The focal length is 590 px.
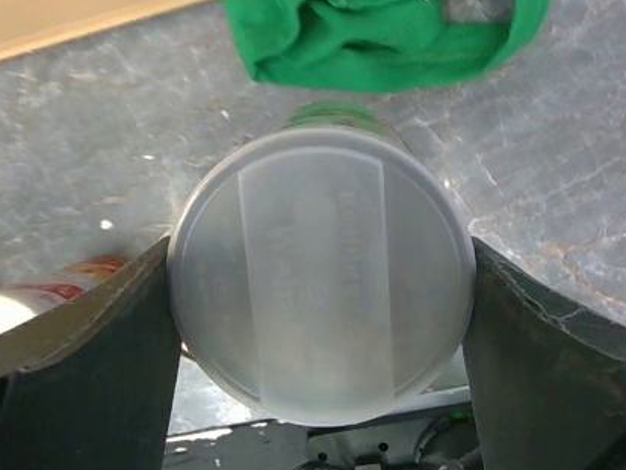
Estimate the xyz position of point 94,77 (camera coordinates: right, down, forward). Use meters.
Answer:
(-0.147, -0.106, 0.393)

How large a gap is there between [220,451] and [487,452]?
32.5 cm

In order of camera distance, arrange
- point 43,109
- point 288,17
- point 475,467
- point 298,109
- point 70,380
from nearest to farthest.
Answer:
point 70,380, point 475,467, point 288,17, point 298,109, point 43,109

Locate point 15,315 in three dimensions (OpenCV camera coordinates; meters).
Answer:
(-0.142, 0.038, 0.288)

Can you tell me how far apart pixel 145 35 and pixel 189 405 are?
251 millimetres

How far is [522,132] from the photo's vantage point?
359mm

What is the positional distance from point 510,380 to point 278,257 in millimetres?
53

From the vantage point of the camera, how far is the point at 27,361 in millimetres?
78

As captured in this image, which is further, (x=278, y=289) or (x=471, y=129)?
(x=471, y=129)

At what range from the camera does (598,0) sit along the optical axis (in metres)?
0.34

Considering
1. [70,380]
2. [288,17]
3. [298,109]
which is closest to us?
[70,380]

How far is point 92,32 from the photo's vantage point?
0.37 metres

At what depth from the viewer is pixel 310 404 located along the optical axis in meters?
0.13

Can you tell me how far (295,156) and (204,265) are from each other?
3.1 centimetres

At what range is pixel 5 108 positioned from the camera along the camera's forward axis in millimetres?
404

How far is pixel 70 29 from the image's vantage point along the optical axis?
0.37 metres

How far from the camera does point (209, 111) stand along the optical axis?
385mm

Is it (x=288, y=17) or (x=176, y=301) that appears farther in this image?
(x=288, y=17)

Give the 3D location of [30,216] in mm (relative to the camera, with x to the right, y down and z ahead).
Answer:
(-194, -13, 411)

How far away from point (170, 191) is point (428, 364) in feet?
0.97

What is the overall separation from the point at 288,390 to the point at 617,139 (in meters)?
0.31

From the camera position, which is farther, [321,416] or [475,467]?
[475,467]

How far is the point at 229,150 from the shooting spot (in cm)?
38.6
